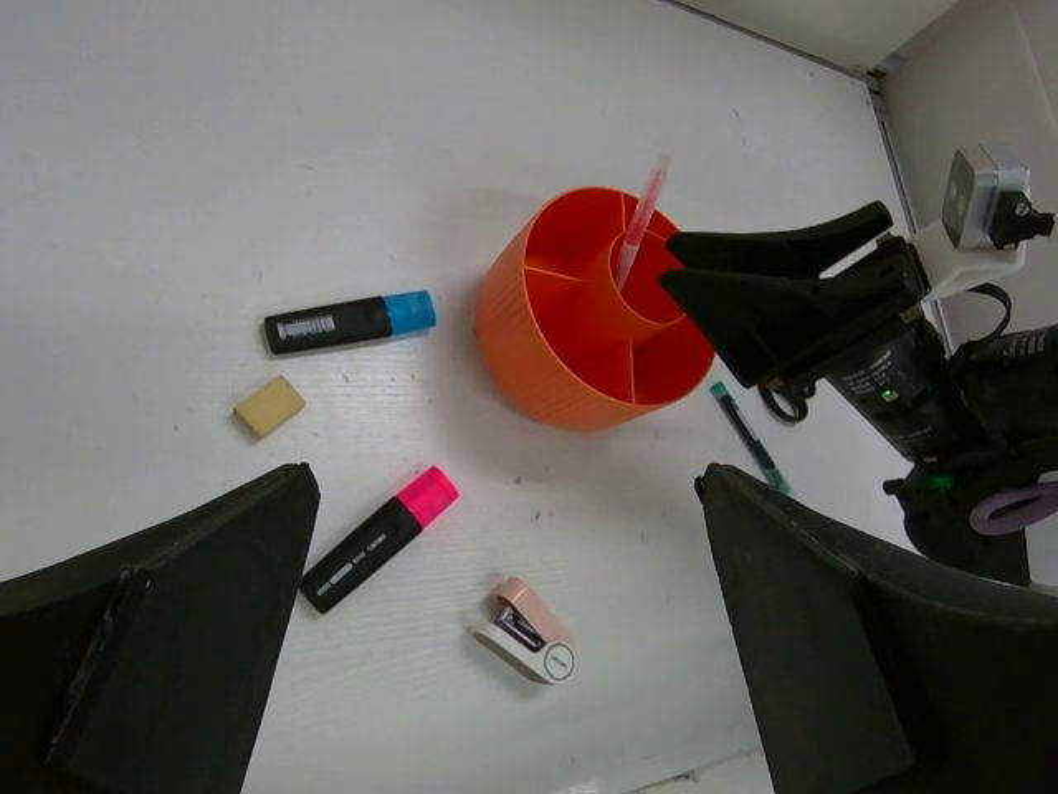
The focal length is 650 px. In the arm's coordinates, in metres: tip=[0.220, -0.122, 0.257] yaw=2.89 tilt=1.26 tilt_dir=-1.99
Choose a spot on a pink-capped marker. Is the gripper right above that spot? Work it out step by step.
Pink-capped marker: pixel (379, 540)
Going straight down, the gripper lands at: (325, 563)
Gap right in the picture ≈ 0.029 m
Gap up in the picture ≈ 0.014 m
Picture right, in the arm's axes = (cos(yaw), sin(yaw)) = (cos(2.89), sin(2.89)) = (-0.969, 0.249)
Picture up, in the arm's axes = (-sin(yaw), cos(yaw)) = (-0.249, -0.969)
Move = gap right × picture right + gap up × picture up = 0.029 × (-0.969, 0.249) + 0.014 × (-0.249, -0.969) = (-0.032, -0.006) m
Target = tip + move = (0.220, -0.122) + (-0.032, -0.006) = (0.188, -0.128) m
Distance to move = √((-0.032)² + (-0.006)²) = 0.033 m
Lined up (within 0.02 m)? 0.033 ≥ 0.02, so no
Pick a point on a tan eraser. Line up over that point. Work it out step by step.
Tan eraser: pixel (271, 406)
Going straight down, the gripper lands at: (325, 563)
Gap right in the picture ≈ -0.037 m
Gap up in the picture ≈ 0.084 m
Picture right, in the arm's axes = (cos(yaw), sin(yaw)) = (cos(2.89), sin(2.89)) = (-0.969, 0.249)
Picture up, in the arm's axes = (-sin(yaw), cos(yaw)) = (-0.249, -0.969)
Move = gap right × picture right + gap up × picture up = -0.037 × (-0.969, 0.249) + 0.084 × (-0.249, -0.969) = (0.015, -0.091) m
Target = tip + move = (0.220, -0.122) + (0.015, -0.091) = (0.235, -0.213) m
Distance to move = √(0.015² + (-0.091)²) = 0.092 m
Lined up before moving (within 0.02 m)? 0.092 ≥ 0.02, so no
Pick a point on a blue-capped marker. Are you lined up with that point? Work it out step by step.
Blue-capped marker: pixel (352, 321)
Going straight down, the gripper lands at: (325, 563)
Gap right in the picture ≈ 0.002 m
Gap up in the picture ≈ 0.143 m
Picture right, in the arm's axes = (cos(yaw), sin(yaw)) = (cos(2.89), sin(2.89)) = (-0.969, 0.249)
Picture up, in the arm's axes = (-sin(yaw), cos(yaw)) = (-0.249, -0.969)
Move = gap right × picture right + gap up × picture up = 0.002 × (-0.969, 0.249) + 0.143 × (-0.249, -0.969) = (-0.038, -0.138) m
Target = tip + move = (0.220, -0.122) + (-0.038, -0.138) = (0.182, -0.260) m
Distance to move = √((-0.038)² + (-0.138)²) = 0.143 m
Lined up (within 0.02 m)? 0.143 ≥ 0.02, so no
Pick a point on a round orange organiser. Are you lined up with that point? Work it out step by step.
Round orange organiser: pixel (561, 373)
Going straight down, the gripper lands at: (325, 563)
Gap right in the picture ≈ 0.108 m
Gap up in the picture ≈ 0.102 m
Picture right, in the arm's axes = (cos(yaw), sin(yaw)) = (cos(2.89), sin(2.89)) = (-0.969, 0.249)
Picture up, in the arm's axes = (-sin(yaw), cos(yaw)) = (-0.249, -0.969)
Move = gap right × picture right + gap up × picture up = 0.108 × (-0.969, 0.249) + 0.102 × (-0.249, -0.969) = (-0.130, -0.072) m
Target = tip + move = (0.220, -0.122) + (-0.130, -0.072) = (0.090, -0.194) m
Distance to move = √((-0.130)² + (-0.072)²) = 0.149 m
Lined up (within 0.02 m)? 0.149 ≥ 0.02, so no
